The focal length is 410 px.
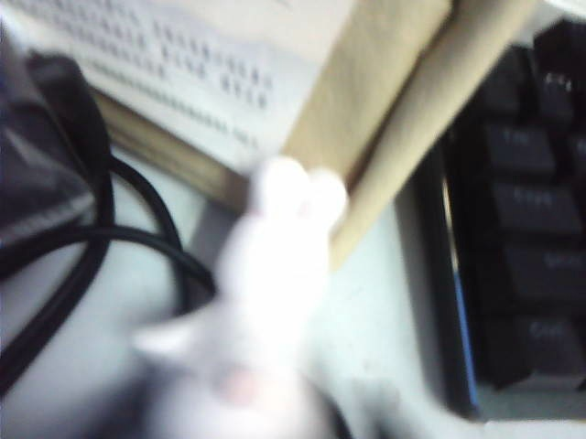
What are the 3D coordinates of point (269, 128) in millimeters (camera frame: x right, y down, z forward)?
(-6, -19, 85)

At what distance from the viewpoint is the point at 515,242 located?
101 mm

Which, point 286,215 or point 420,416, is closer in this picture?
point 286,215

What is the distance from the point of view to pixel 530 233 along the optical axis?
0.101 metres

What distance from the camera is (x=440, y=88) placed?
70 millimetres

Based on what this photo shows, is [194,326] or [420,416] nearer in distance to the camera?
[194,326]

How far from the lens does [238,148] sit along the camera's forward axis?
0.297 feet

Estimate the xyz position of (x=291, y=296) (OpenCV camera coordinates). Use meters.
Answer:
(-0.002, 0.015, 0.081)

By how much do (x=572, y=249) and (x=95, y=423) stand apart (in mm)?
118

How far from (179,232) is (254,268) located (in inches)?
1.62

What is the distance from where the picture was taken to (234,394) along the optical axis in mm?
70

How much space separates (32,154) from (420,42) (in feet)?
0.241

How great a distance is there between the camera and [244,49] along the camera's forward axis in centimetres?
7.7

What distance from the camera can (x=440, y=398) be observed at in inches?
4.45

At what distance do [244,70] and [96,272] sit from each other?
0.199 feet

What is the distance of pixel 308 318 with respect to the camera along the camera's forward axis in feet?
0.369

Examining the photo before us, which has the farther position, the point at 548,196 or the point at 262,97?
the point at 548,196

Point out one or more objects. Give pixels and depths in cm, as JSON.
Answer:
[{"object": "pale pink-white rabbit", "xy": [285, 275], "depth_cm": 8.1}, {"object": "brown box", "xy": [394, 120], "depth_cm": 7.6}]
